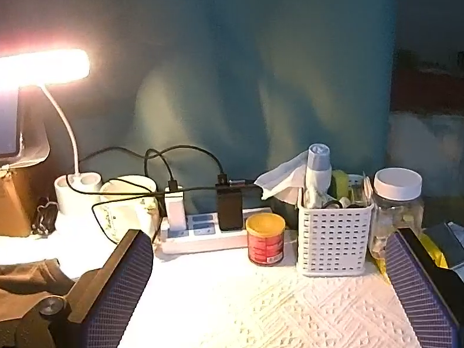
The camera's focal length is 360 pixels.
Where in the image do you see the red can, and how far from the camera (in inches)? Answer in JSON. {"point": [266, 238], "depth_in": 19.7}
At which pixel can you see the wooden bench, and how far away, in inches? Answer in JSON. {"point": null, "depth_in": null}
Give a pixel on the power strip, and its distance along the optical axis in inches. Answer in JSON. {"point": [209, 229], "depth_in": 21.8}
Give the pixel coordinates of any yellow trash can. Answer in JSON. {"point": null}
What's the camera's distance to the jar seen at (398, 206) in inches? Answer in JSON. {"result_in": 17.4}
